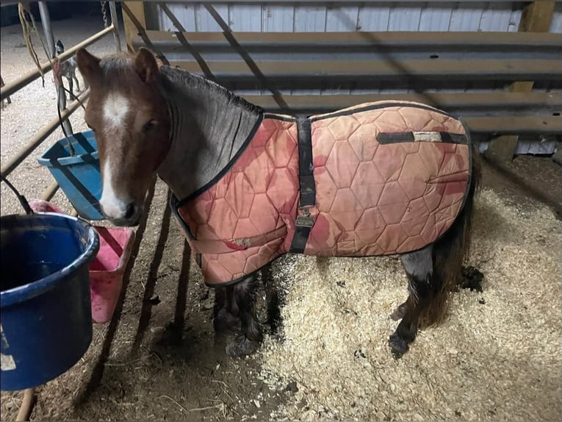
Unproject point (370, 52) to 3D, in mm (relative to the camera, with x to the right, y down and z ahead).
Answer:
(642, -1135, 2726)

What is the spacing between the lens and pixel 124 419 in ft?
4.72

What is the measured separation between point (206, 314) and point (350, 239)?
3.07 ft

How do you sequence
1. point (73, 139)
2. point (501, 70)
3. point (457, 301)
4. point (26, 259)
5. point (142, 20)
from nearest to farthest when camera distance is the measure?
point (501, 70) → point (26, 259) → point (457, 301) → point (73, 139) → point (142, 20)

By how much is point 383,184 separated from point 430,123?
29 cm

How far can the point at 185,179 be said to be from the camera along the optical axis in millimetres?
1371

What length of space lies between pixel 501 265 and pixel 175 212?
3.61ft

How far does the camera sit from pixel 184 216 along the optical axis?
1411 millimetres

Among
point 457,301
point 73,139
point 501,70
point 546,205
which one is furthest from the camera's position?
point 73,139

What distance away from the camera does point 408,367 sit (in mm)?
1625

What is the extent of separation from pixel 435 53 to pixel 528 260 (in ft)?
6.95

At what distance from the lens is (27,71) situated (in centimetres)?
135

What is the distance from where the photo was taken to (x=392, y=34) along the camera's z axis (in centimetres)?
261

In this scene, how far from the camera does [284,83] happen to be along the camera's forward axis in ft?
9.62

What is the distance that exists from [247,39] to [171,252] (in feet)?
5.26

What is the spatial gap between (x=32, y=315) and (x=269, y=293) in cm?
122

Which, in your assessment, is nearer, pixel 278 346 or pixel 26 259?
pixel 26 259

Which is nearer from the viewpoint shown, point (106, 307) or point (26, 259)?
point (26, 259)

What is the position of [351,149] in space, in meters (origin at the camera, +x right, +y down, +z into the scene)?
(0.25, -0.21, 1.33)

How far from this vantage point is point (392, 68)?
8.53 ft

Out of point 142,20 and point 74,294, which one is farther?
point 142,20

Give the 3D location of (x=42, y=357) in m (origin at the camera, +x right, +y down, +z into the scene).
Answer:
(-0.69, 0.42, 1.10)

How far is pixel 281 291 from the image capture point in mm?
2094
